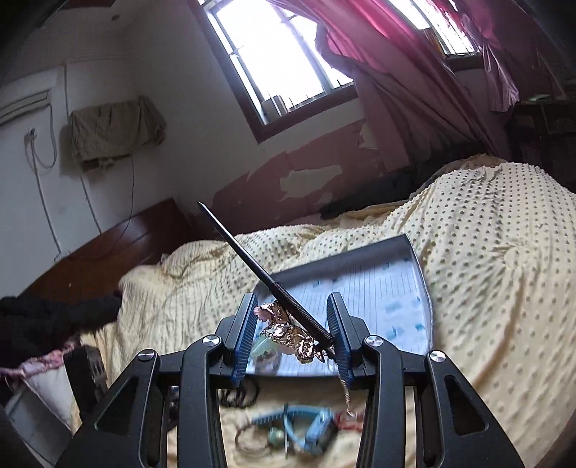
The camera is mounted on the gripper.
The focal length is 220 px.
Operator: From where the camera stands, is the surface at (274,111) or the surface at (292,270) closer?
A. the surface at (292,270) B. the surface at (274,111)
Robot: A
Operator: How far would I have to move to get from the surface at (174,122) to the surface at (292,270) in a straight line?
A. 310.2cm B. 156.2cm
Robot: B
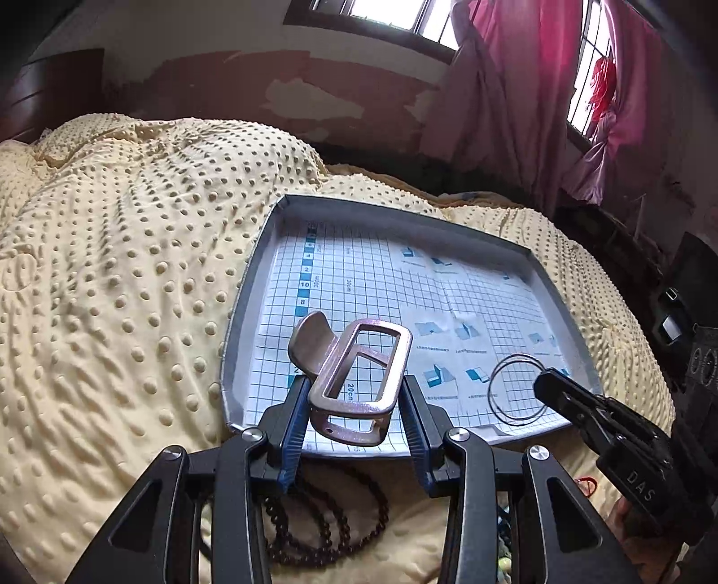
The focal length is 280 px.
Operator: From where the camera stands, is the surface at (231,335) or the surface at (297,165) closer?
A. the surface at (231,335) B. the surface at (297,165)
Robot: A
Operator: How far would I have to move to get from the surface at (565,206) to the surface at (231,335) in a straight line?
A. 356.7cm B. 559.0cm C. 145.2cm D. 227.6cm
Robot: C
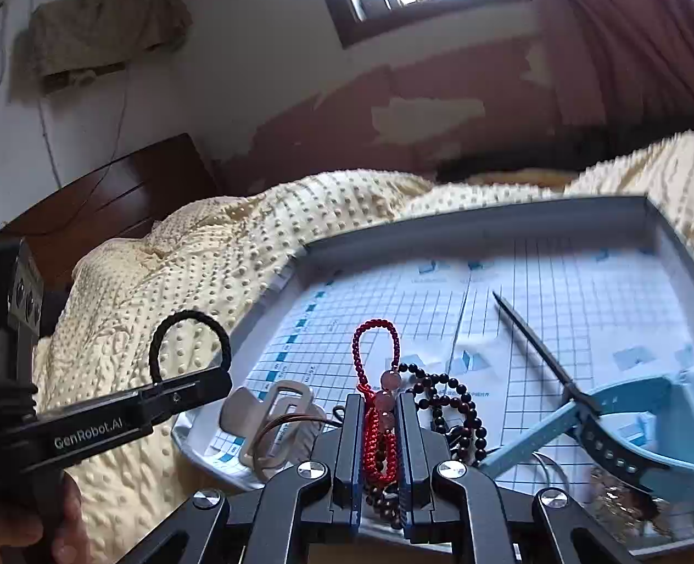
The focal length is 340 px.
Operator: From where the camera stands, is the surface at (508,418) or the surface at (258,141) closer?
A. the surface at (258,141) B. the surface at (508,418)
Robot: B
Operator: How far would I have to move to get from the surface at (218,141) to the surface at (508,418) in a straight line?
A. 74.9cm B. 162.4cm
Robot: B
